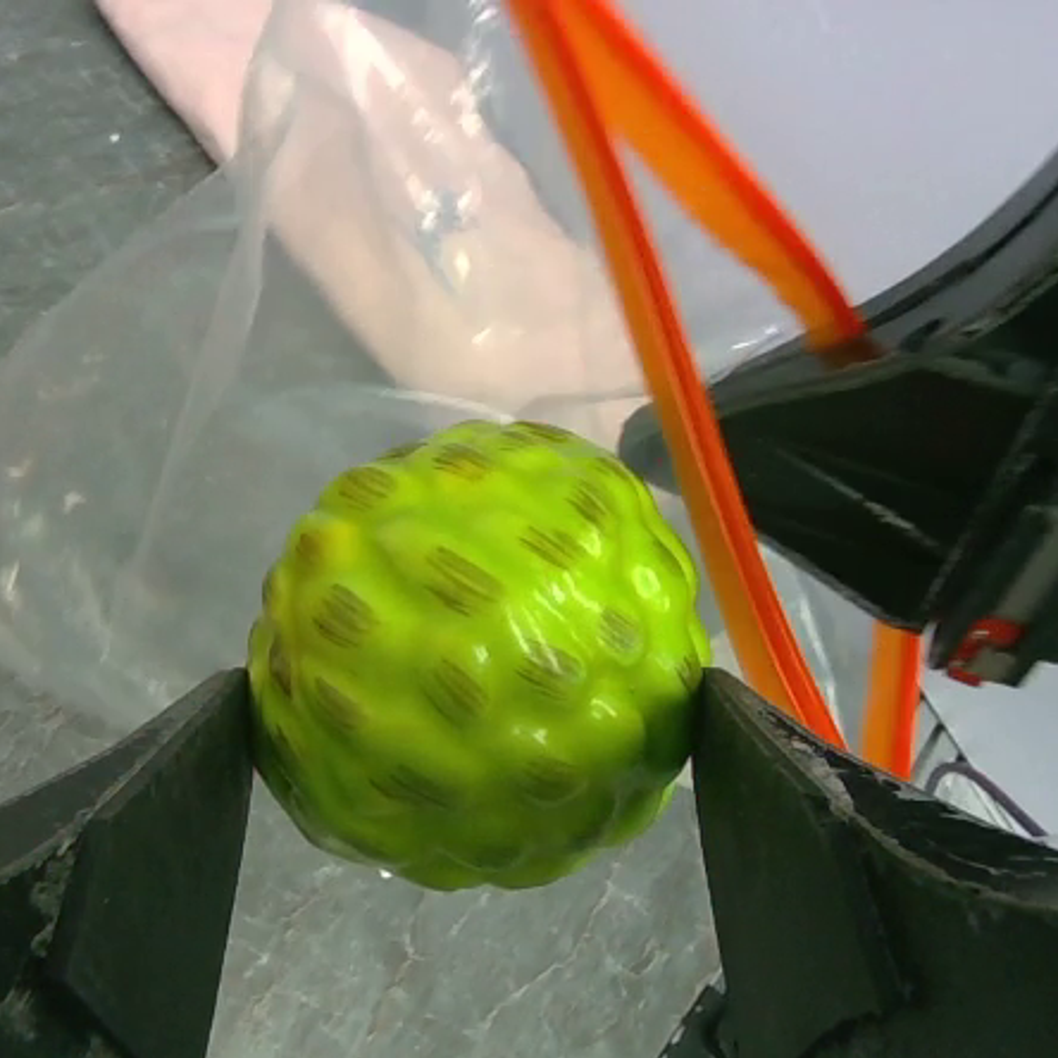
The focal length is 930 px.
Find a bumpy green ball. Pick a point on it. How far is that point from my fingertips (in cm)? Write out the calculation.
Where the fingertips would meet: at (471, 690), depth ≈ 14.9 cm
Bumpy green ball: at (480, 649), depth ≈ 11.6 cm
Forward = object depth - fingertip depth = 11.6 - 14.9 = -3.3 cm
Right of the fingertips ≈ 0.2 cm
Down from the fingertips ≈ -0.9 cm
Distance = √(forward² + right² + down²) = √((-3.3)² + 0.2² + (-0.9)²) = 3.4 cm
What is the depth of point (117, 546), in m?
0.384
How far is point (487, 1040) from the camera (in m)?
0.387
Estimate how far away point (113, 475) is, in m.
0.396
